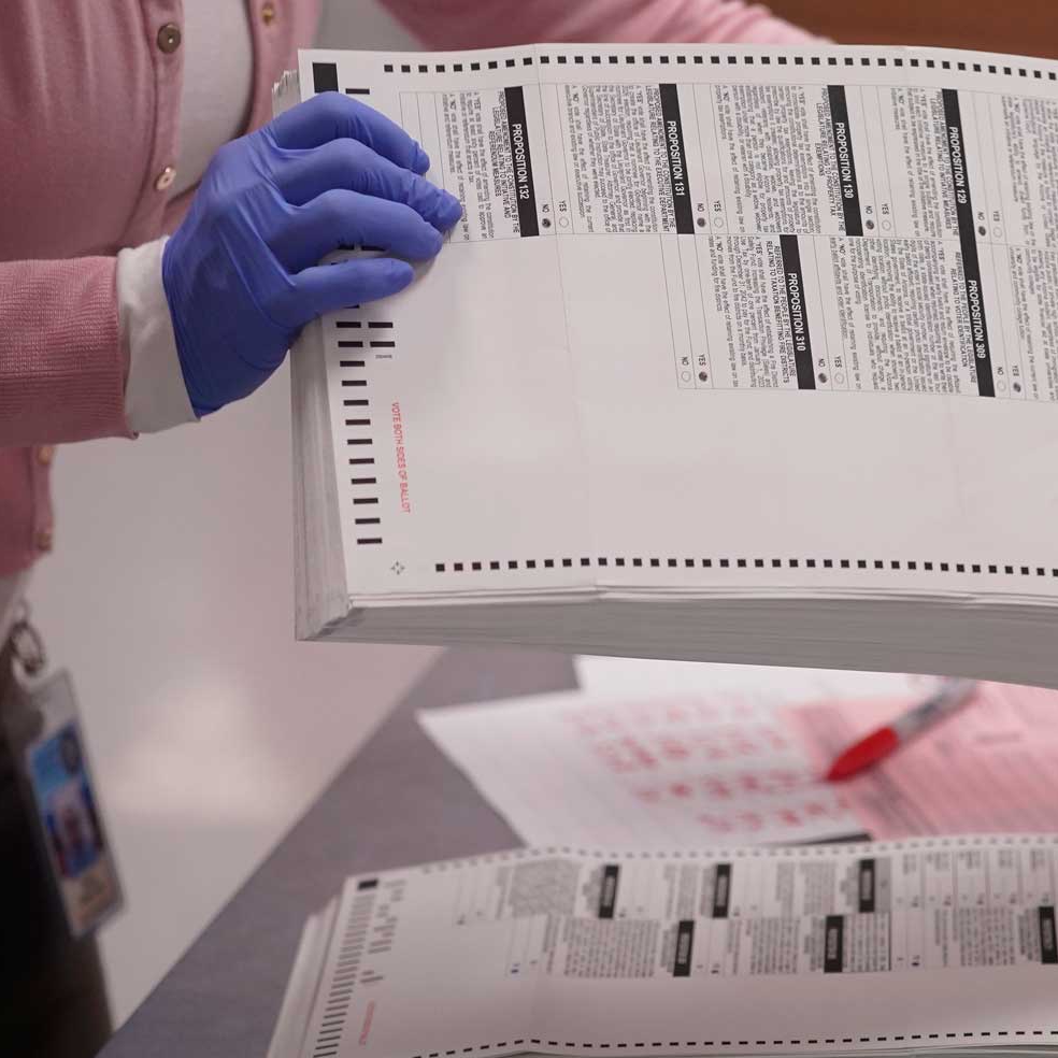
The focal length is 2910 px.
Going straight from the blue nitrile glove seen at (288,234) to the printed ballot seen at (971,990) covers 0.389 m.
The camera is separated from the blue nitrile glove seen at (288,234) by 1.035 m.
